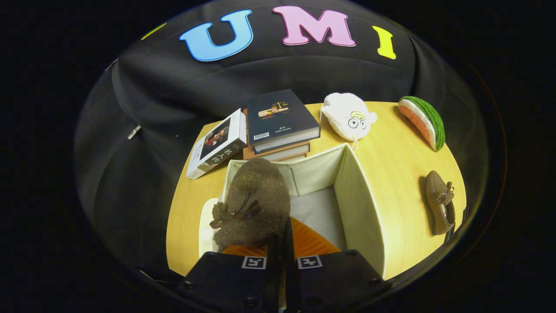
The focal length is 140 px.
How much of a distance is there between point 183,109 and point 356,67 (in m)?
0.89

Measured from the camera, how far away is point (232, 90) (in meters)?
0.54

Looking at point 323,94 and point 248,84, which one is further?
point 323,94

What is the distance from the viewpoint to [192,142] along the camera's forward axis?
2.309 feet

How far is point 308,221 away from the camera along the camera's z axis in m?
0.28

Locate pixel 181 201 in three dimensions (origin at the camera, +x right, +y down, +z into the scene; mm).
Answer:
(-347, 157, 387)

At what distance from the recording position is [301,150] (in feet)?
1.21

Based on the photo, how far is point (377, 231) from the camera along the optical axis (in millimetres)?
122

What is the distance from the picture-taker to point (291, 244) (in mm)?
91

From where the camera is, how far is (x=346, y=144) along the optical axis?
0.20m

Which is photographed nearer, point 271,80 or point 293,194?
point 293,194

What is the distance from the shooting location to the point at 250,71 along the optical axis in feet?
1.59

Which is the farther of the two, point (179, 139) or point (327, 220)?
point (179, 139)

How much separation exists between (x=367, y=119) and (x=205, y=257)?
1.557 feet

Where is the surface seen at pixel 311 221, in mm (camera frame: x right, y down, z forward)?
(64, 150, 282)

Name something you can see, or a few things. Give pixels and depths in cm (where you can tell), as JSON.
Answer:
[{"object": "white plush", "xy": [347, 114], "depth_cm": 35.6}, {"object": "open storage box", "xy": [361, 204], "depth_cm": 17.5}, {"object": "counter", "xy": [391, 174], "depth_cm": 31.2}, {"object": "watermelon toy", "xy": [424, 121]}]

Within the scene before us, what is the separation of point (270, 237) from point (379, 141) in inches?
18.15

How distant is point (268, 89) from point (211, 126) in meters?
0.34
